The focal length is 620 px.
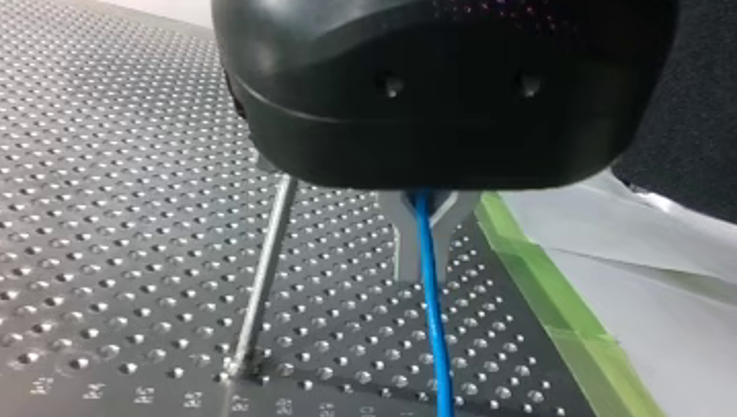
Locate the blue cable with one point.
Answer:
(434, 331)

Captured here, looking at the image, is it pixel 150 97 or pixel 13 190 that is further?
pixel 150 97

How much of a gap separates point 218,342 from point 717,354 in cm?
35.4

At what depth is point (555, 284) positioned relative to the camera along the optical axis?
0.46 m

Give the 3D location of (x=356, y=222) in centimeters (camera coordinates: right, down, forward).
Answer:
(-0.9, 1.1, 46.1)

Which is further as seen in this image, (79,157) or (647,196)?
(647,196)

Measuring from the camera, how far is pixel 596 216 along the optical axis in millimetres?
657

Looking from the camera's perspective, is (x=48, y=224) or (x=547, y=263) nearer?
(x=48, y=224)

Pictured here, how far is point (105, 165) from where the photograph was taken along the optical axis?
43.0cm

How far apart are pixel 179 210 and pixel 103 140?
104 millimetres

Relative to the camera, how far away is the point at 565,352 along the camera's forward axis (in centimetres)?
38.6

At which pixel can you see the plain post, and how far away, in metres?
(263, 276), 0.270 metres

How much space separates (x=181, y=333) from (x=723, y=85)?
0.73 m

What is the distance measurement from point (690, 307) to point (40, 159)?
49.8 cm

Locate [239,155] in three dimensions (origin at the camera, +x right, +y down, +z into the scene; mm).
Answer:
(-105, -43, 508)

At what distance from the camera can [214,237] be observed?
38.8 centimetres

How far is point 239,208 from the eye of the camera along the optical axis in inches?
16.90

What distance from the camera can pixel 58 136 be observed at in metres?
0.45

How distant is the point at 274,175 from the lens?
1.616ft
